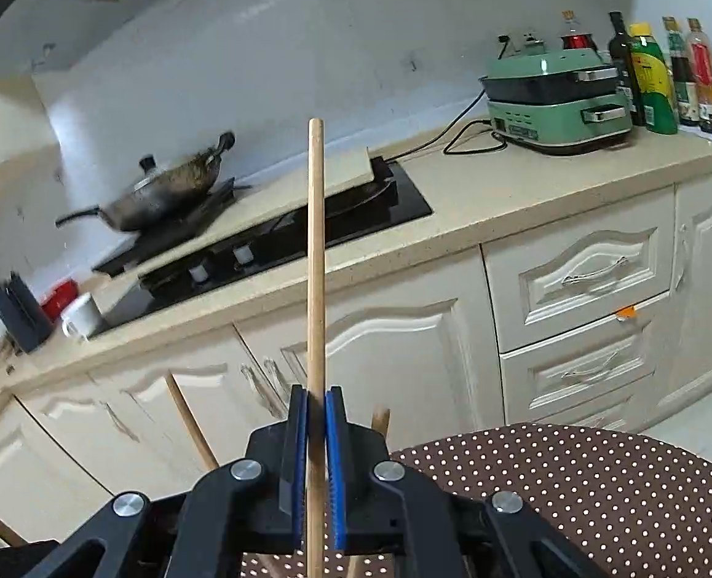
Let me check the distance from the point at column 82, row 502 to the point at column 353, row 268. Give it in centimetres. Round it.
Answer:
They're about 112 cm apart.
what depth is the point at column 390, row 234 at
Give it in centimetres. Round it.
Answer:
Approximately 56 cm.
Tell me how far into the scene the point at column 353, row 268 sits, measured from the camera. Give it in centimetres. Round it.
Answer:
That's 53 cm.
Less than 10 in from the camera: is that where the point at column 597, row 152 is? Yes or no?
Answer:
No
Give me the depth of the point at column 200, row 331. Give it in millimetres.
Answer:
That's 592 mm.
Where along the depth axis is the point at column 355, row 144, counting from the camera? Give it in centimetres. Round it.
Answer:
Its depth is about 100 cm.
